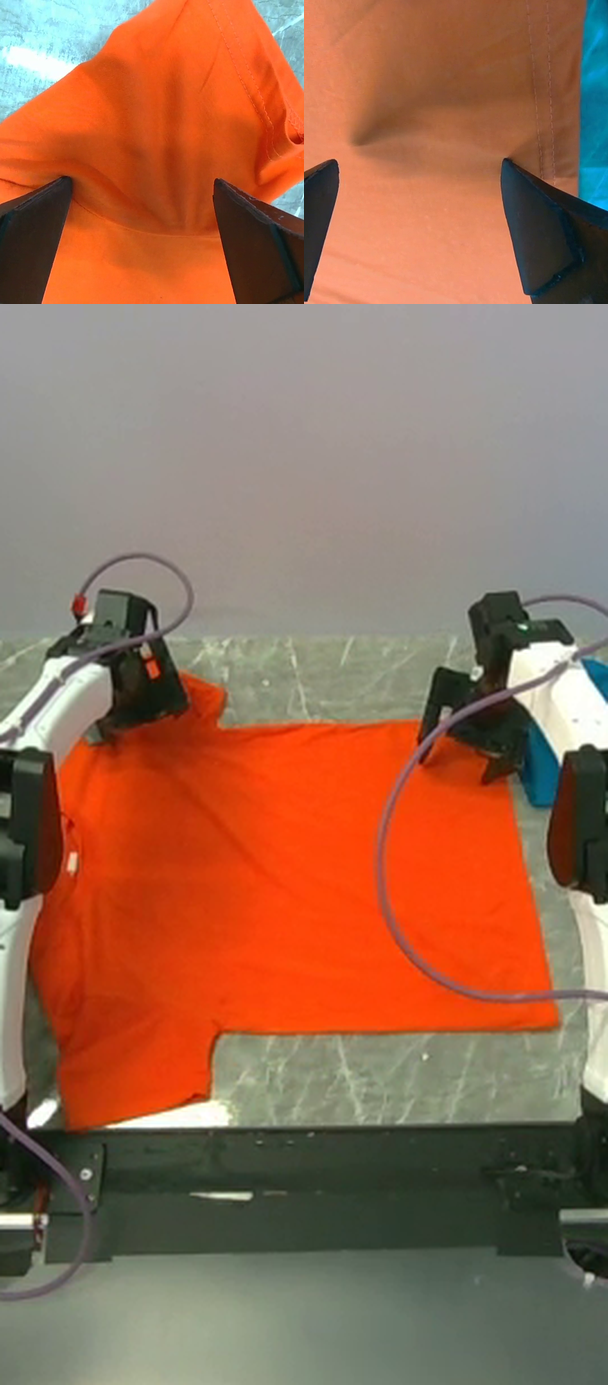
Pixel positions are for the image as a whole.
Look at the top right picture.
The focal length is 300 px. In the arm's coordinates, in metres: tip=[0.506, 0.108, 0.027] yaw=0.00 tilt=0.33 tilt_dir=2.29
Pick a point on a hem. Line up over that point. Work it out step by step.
Hem: pixel (544, 100)
Where the gripper would land: (422, 155)
Offset right in the picture ≈ 0.053 m
Offset up in the picture ≈ 0.039 m
Picture right, in the arm's axes = (cos(yaw), sin(yaw)) = (cos(0.00), sin(0.00)) = (1.000, 0.000)
Picture up, in the arm's axes = (-sin(yaw), cos(yaw)) = (0.000, 1.000)
Move = offset right · picture right + offset up · picture up = 0.053 · (1.000, 0.000) + 0.039 · (0.000, 1.000) = (0.053, 0.039) m
New position = tip + move = (0.506, 0.108) + (0.053, 0.039) = (0.559, 0.147) m
Length of the move = √(0.053² + 0.039²) = 0.066 m
Already lined up (within 0.02 m)? 0.066 ≥ 0.02, so no
